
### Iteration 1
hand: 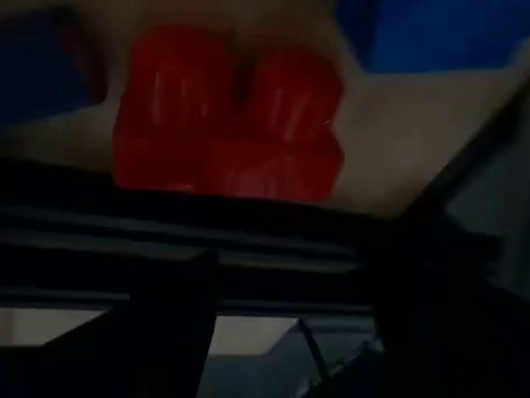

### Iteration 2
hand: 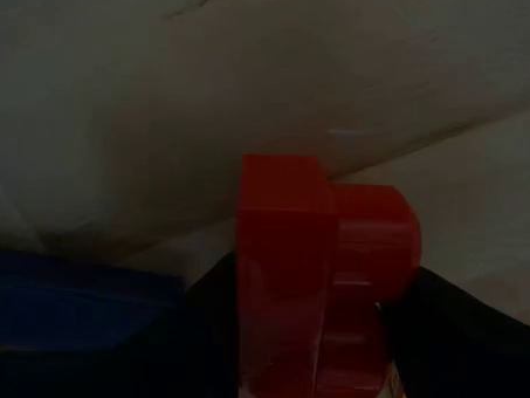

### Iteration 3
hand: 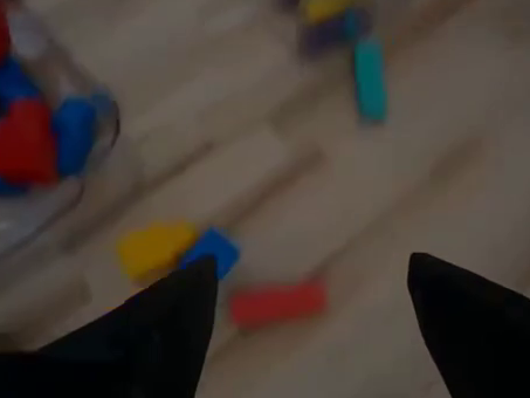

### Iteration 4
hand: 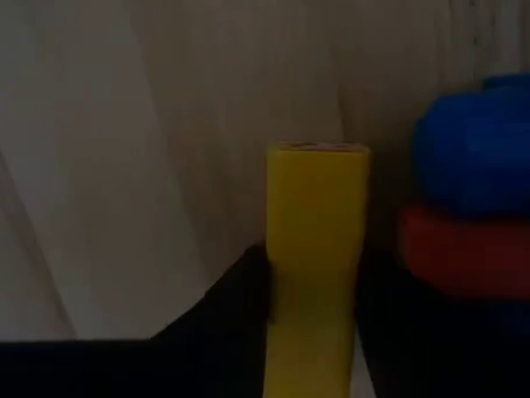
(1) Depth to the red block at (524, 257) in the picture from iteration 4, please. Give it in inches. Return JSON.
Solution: {"answer_in": 3.0}
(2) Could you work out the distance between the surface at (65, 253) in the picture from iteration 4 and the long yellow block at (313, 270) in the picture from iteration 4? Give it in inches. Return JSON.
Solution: {"answer_in": 2.8}
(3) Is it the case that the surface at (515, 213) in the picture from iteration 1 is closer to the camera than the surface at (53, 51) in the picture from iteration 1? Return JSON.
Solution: {"answer": false}
